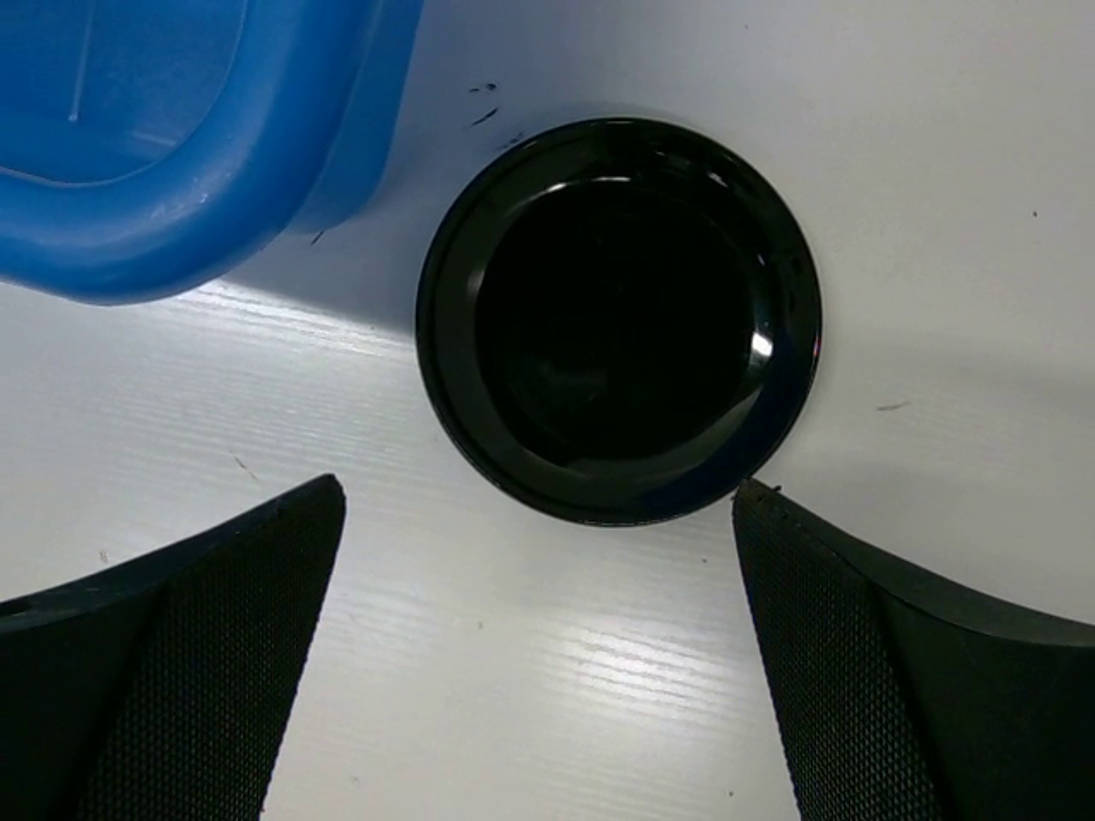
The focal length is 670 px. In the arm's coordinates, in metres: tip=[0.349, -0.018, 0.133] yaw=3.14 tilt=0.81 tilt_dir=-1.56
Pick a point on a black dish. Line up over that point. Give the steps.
Black dish: pixel (621, 300)
Going straight down, the gripper lands at: (553, 438)
Error right in the image: about 0.026 m
Error up in the image: about 0.052 m
Image right, in the arm's axes = (cos(yaw), sin(yaw)) = (cos(3.14), sin(3.14)) = (-1.000, 0.002)
Image up, in the arm's axes = (-sin(yaw), cos(yaw)) = (-0.002, -1.000)
Move = error right * image right + error up * image up = 0.026 * (-1.000, 0.002) + 0.052 * (-0.002, -1.000) = (-0.026, -0.052) m
New position = tip + move = (0.349, -0.018) + (-0.026, -0.052) = (0.323, -0.070) m
Distance to move = sqrt((-0.026)^2 + (-0.052)^2) = 0.058 m
Already lined up (within 0.02 m)? 0.058 >= 0.02, so no
